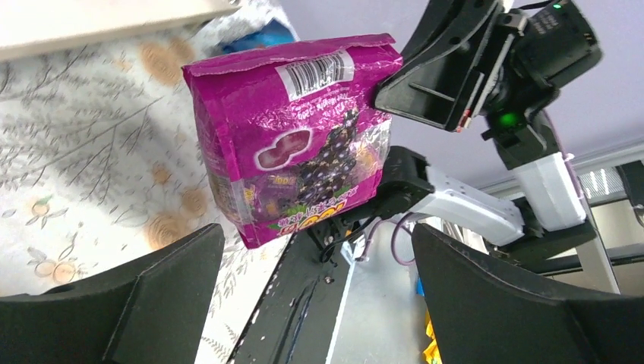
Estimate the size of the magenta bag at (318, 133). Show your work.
Actual span: about 13.4 cm
Edges: (204, 159), (390, 117)
Span in the image = sqrt((390 - 204)^2 + (159 - 117)^2) = 191 px
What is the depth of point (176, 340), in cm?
10.0
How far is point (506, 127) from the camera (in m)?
0.345
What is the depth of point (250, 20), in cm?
49.5
